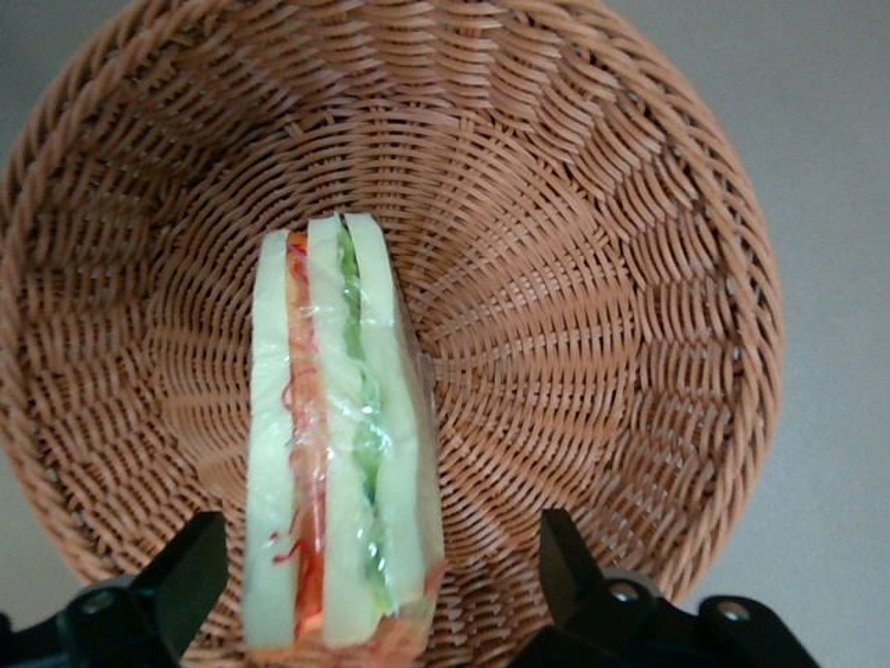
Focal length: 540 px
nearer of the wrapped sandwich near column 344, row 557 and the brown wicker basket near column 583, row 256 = the wrapped sandwich
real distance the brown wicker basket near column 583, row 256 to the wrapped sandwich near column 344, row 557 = 149 millimeters
